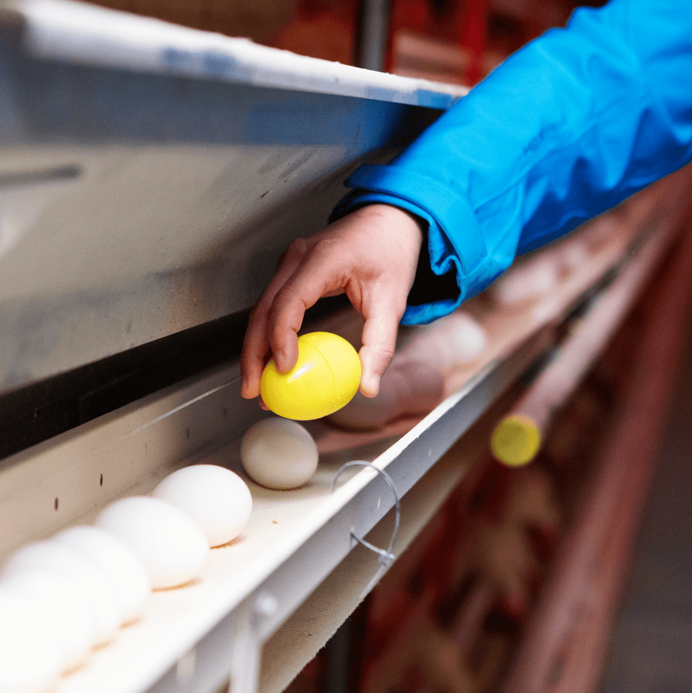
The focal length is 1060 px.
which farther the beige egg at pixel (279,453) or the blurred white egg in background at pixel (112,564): beige egg
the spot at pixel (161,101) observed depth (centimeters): 47.6
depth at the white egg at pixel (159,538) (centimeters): 54.3
